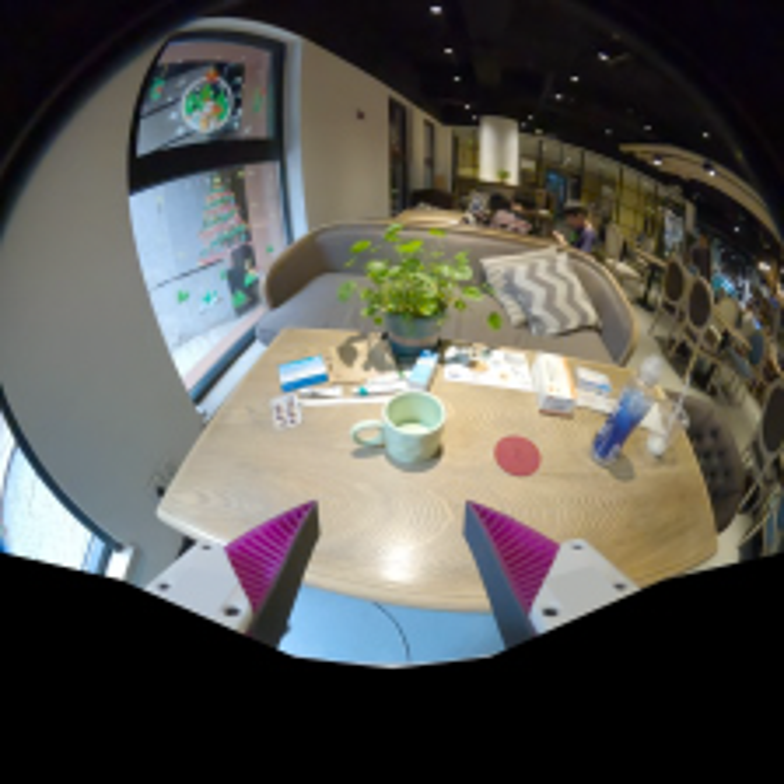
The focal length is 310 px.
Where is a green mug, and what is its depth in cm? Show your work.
Pixel: (421, 421)
Endpoints: (397, 397), (397, 460)
Size in pixels = 460 - 397 = 63 px
Real size: about 10.9 cm
Distance from the camera = focal length * real size / size in pixels = 310 * 10.9 / 63 = 53.6 cm
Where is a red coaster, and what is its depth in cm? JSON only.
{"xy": [516, 456], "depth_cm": 51.4}
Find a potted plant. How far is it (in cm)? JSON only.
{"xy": [411, 288], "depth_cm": 61.1}
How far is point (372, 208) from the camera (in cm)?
278.9
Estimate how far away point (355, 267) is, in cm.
167.8
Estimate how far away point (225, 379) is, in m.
1.40
